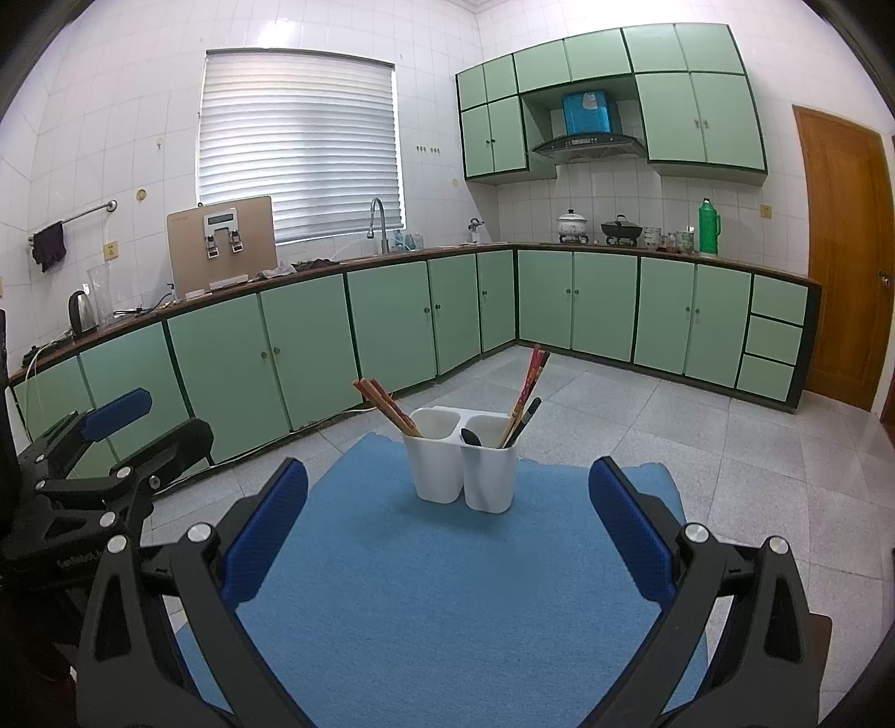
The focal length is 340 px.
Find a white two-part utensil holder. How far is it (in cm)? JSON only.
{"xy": [446, 466], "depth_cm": 43.2}
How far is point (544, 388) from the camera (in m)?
1.918
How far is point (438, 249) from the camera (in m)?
2.029
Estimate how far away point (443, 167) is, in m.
2.427
